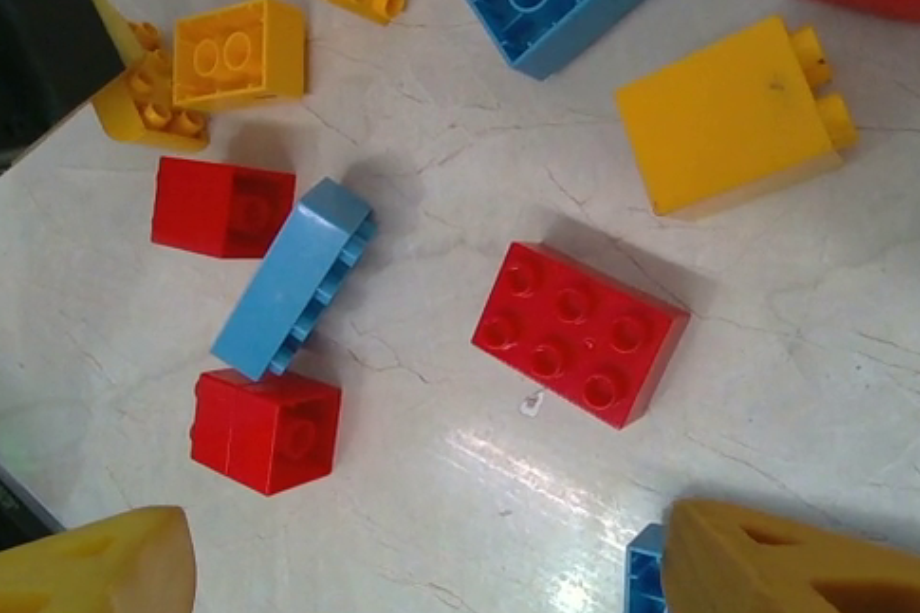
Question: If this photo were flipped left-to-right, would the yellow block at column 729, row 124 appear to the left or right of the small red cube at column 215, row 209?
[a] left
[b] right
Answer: a

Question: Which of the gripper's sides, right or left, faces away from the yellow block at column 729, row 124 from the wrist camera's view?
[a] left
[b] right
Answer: a

